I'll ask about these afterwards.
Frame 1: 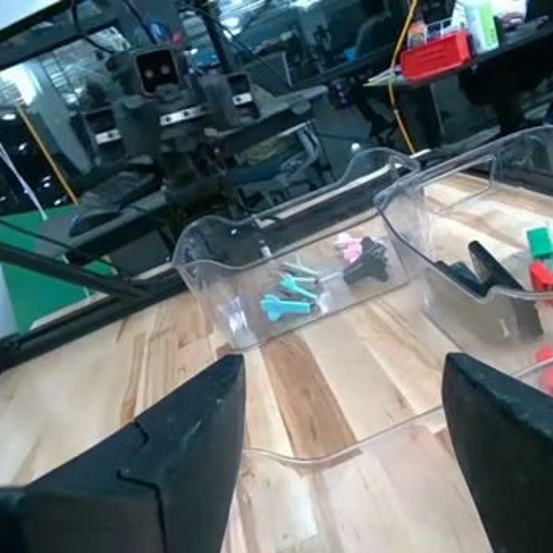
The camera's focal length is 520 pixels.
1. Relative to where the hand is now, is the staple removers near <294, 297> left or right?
Left
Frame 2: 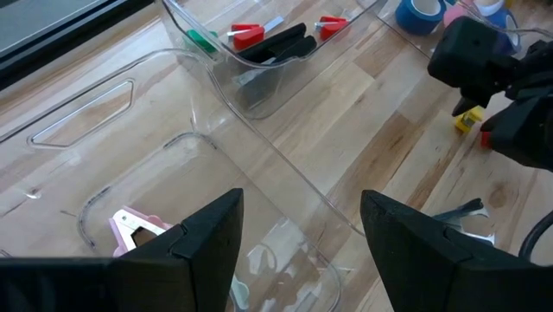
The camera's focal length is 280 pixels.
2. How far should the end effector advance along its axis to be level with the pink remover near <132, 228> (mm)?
About 113 mm
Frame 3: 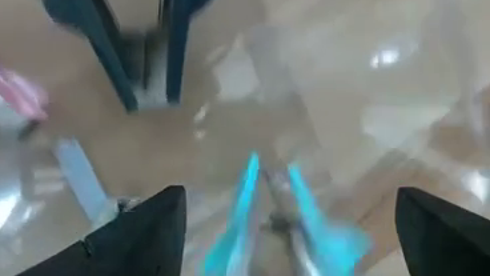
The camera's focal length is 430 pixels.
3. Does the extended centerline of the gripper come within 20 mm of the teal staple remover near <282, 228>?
Nope
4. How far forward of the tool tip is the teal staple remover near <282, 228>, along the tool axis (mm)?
About 60 mm
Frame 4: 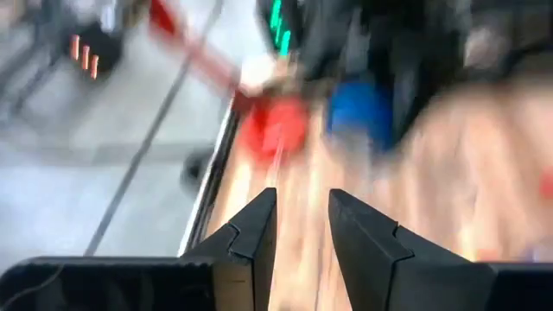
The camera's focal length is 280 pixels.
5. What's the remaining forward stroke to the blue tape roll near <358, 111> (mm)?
About 124 mm
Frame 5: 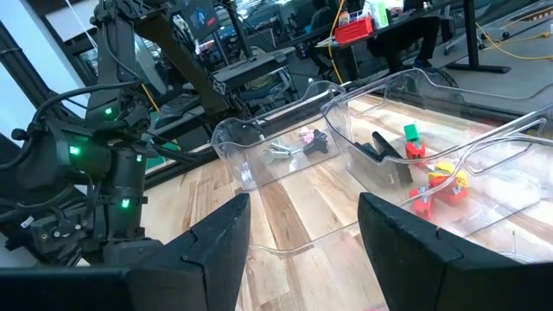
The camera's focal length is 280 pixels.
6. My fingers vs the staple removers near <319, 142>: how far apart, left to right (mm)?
Right 54 mm
